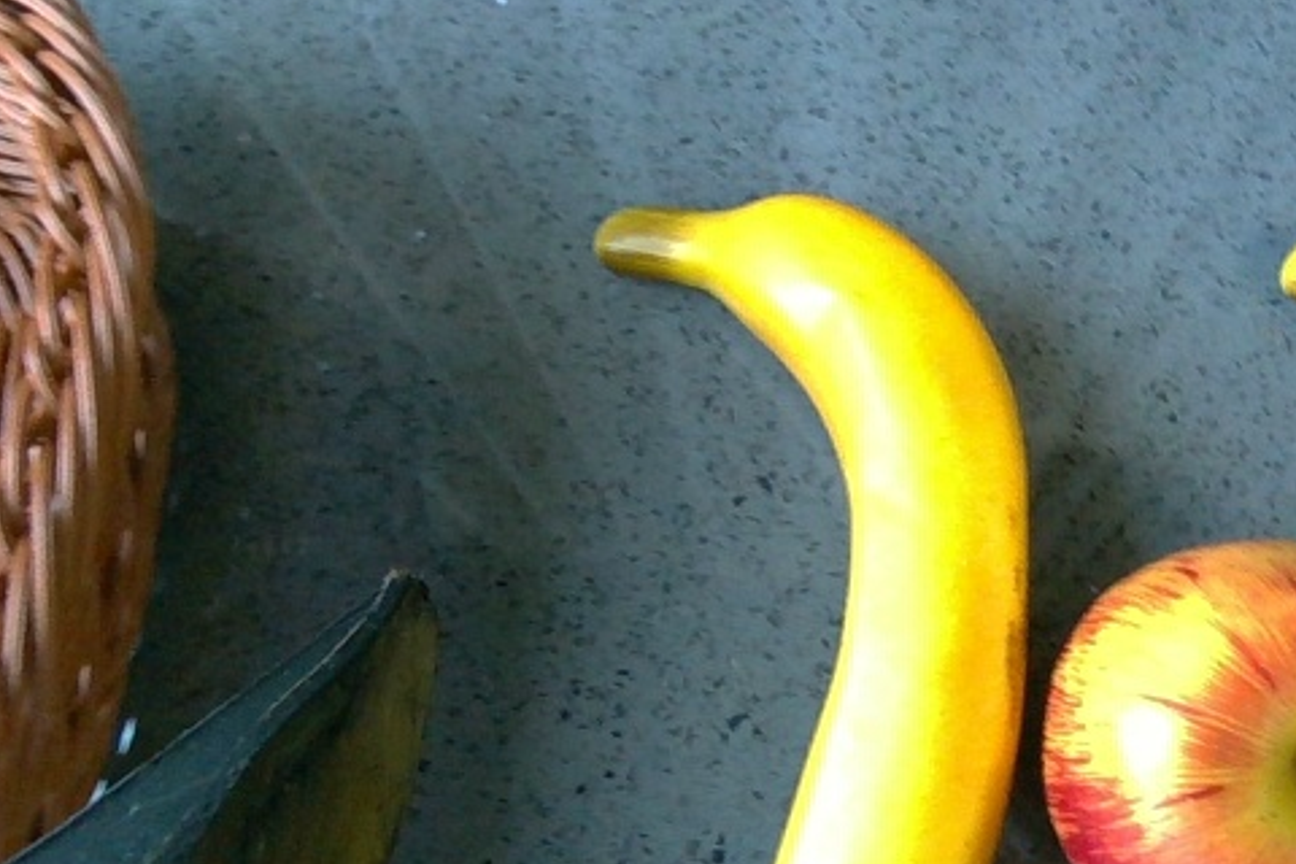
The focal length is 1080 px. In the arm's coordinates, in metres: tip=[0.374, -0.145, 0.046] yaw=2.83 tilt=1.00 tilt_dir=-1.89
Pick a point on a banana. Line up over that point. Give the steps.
Banana: pixel (889, 843)
Where the gripper would land: (794, 767)
Gap right in the picture ~ 0.015 m
Gap up in the picture ~ -0.013 m
Picture right, in the arm's axes = (cos(yaw), sin(yaw)) = (cos(2.83), sin(2.83)) = (-0.952, 0.307)
Picture up, in the arm's axes = (-sin(yaw), cos(yaw)) = (-0.307, -0.952)
Move = gap right * picture right + gap up * picture up = 0.015 * (-0.952, 0.307) + (-0.013) * (-0.307, -0.952) = (-0.010, 0.017) m
Target = tip + move = (0.374, -0.145) + (-0.010, 0.017) = (0.364, -0.128) m
Length of the move = sqrt((-0.010)**2 + 0.017**2) = 0.01972 m
Lined up to begin with (within 0.02 m)? 0.01972 < 0.02, so yes
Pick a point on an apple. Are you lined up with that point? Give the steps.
Apple: pixel (1202, 816)
Where the gripper would land: (794, 767)
Gap right in the picture ~ 0.055 m
Gap up in the picture ~ -0.012 m
Picture right, in the arm's axes = (cos(yaw), sin(yaw)) = (cos(2.83), sin(2.83)) = (-0.952, 0.307)
Picture up, in the arm's axes = (-sin(yaw), cos(yaw)) = (-0.307, -0.952)
Move = gap right * picture right + gap up * picture up = 0.055 * (-0.952, 0.307) + (-0.012) * (-0.307, -0.952) = (-0.049, 0.028) m
Target = tip + move = (0.374, -0.145) + (-0.049, 0.028) = (0.325, -0.117) m
Length of the move = sqrt((-0.049)**2 + 0.028**2) = 0.056 m
Lined up (within 0.02 m)? 0.056 >= 0.02, so no
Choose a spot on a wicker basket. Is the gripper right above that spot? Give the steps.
Wicker basket: pixel (39, 357)
Where the gripper would land: (794, 767)
Gap right in the picture ~ -0.123 m
Gap up in the picture ~ 0.054 m
Picture right, in the arm's axes = (cos(yaw), sin(yaw)) = (cos(2.83), sin(2.83)) = (-0.952, 0.307)
Picture up, in the arm's axes = (-sin(yaw), cos(yaw)) = (-0.307, -0.952)
Move = gap right * picture right + gap up * picture up = -0.123 * (-0.952, 0.307) + 0.054 * (-0.307, -0.952) = (0.101, -0.089) m
Target = tip + move = (0.374, -0.145) + (0.101, -0.089) = (0.475, -0.234) m
Length of the move = sqrt(0.101**2 + (-0.089)**2) = 0.135 m
Lined up (within 0.02 m)? 0.135 >= 0.02, so no
